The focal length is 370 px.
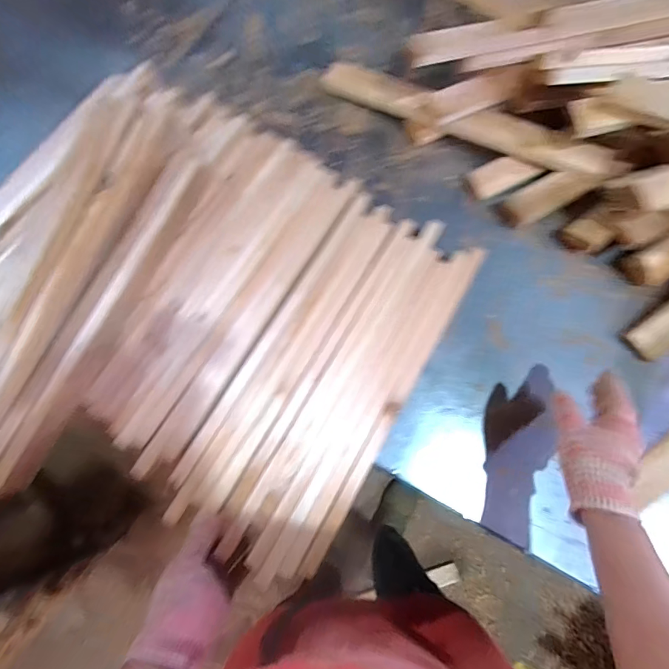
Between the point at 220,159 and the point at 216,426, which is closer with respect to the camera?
the point at 216,426

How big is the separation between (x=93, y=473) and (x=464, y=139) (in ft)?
3.960

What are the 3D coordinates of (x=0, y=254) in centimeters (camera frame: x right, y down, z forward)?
(-50.3, -12.0, 56.2)

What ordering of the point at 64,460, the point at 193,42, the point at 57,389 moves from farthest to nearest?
1. the point at 64,460
2. the point at 193,42
3. the point at 57,389

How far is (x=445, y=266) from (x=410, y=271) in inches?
2.09

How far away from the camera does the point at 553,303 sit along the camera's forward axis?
0.599m

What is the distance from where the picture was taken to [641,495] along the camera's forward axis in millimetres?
505

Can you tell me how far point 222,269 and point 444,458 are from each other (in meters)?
0.430

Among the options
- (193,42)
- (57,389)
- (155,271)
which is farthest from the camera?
(193,42)

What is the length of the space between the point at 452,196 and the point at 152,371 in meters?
0.549

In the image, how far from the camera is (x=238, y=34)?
2.485ft

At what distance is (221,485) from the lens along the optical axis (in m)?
0.467

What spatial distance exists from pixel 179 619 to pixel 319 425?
0.247 metres

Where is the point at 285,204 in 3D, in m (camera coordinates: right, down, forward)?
(-0.077, -0.202, 0.580)

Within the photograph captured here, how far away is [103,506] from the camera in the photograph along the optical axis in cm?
105.1

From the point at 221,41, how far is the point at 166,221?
1.542 ft

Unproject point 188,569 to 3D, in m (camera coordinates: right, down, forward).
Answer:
(-0.160, 0.258, 0.409)

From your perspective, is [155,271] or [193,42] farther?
[193,42]

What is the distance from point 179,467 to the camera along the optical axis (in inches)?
18.74

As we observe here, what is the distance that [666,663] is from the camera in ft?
0.940

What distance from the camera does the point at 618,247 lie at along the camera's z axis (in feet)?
1.889

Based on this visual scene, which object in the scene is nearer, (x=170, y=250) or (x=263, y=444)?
(x=263, y=444)

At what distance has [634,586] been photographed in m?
0.326
